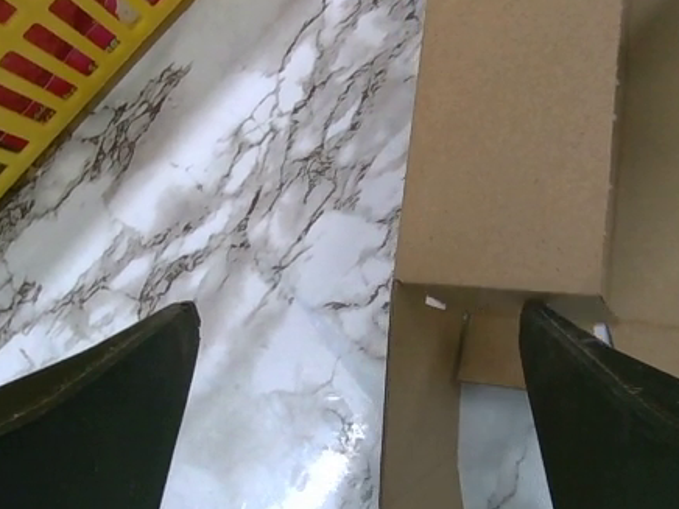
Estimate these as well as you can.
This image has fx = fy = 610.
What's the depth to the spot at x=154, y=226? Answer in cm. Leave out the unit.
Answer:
27.8
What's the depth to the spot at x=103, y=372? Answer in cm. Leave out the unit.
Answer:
10.4
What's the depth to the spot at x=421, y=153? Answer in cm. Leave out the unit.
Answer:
14.6
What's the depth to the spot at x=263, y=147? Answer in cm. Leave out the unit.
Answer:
27.0
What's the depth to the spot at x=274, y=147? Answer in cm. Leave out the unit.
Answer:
26.8
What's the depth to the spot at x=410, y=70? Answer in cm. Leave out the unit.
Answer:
25.6
